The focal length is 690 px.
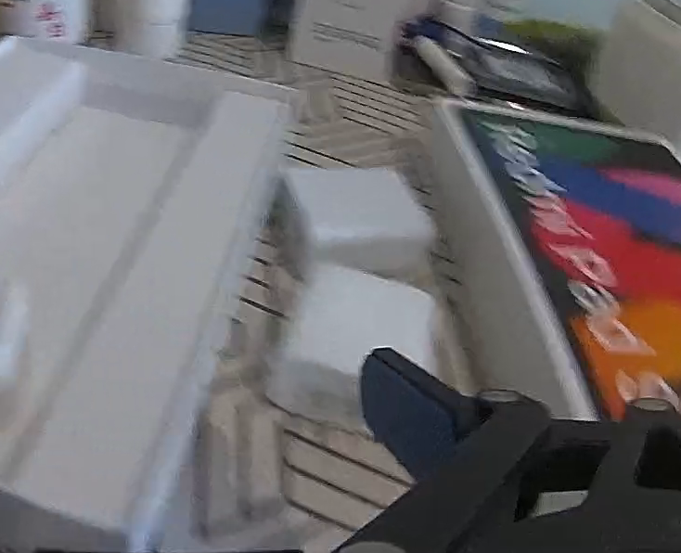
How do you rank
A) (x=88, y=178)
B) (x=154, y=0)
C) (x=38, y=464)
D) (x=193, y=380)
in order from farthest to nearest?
(x=154, y=0), (x=88, y=178), (x=193, y=380), (x=38, y=464)

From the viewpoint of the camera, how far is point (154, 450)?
177mm

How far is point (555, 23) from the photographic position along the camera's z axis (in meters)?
0.512

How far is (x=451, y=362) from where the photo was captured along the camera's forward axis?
28.6cm

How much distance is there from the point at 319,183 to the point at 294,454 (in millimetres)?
131

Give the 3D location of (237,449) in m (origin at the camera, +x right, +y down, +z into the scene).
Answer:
(-0.034, 0.060, 0.230)

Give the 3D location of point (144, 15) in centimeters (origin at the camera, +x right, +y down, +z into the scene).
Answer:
(-12.6, -17.3, 41.9)

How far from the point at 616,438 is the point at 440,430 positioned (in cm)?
3.2

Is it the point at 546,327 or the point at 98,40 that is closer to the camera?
the point at 546,327

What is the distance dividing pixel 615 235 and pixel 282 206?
16.2cm

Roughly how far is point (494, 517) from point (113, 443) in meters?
0.129

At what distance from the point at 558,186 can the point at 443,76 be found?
17.5cm

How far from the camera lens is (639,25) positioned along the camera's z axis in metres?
0.437

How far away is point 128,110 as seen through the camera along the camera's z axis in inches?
14.42

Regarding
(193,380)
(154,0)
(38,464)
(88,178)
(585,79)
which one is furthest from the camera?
(585,79)

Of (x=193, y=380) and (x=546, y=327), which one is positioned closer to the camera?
(x=193, y=380)

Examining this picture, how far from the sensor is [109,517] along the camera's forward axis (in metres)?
0.157

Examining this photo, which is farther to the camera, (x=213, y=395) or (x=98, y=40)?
(x=98, y=40)

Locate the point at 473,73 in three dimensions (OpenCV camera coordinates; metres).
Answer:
(0.102, -0.143, 0.484)

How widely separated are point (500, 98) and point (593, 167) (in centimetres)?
14.3

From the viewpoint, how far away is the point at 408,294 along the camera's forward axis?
0.877ft

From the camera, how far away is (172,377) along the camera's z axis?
20.1cm

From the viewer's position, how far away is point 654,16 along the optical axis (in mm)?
426
